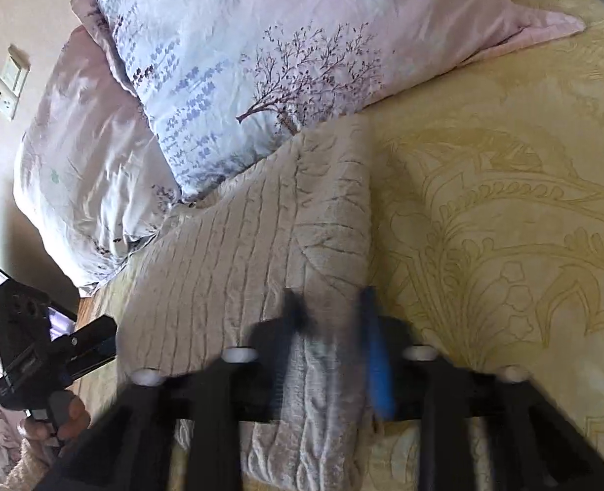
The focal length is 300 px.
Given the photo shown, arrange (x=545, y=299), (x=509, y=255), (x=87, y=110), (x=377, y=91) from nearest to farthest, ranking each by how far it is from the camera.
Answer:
(x=545, y=299)
(x=509, y=255)
(x=377, y=91)
(x=87, y=110)

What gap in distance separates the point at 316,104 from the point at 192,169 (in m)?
0.159

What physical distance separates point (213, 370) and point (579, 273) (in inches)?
5.75

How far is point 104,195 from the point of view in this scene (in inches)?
15.77

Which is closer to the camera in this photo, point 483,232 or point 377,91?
point 483,232

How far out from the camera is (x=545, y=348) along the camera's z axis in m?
0.089

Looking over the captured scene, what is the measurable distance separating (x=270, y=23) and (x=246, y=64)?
0.041 meters

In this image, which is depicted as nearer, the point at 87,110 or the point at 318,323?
the point at 318,323

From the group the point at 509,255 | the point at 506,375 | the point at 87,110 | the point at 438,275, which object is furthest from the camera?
the point at 87,110

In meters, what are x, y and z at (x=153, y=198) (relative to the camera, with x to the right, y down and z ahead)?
(-0.208, -0.061, 0.383)

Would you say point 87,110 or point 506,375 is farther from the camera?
point 87,110

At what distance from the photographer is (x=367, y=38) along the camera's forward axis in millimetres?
185

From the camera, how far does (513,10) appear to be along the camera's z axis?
6.32 inches

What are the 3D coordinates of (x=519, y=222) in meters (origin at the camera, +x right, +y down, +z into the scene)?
(0.107, -0.010, 0.122)

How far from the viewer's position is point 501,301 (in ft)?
0.368

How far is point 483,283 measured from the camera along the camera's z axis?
0.122 m

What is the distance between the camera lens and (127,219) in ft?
1.329

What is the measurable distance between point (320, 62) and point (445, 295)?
7.53 inches

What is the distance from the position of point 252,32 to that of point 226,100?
0.068 meters

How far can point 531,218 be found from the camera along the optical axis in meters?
0.118

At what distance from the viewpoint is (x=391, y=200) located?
0.605 feet

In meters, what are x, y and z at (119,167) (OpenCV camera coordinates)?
(-0.267, -0.105, 0.374)

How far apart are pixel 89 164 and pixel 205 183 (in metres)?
0.220
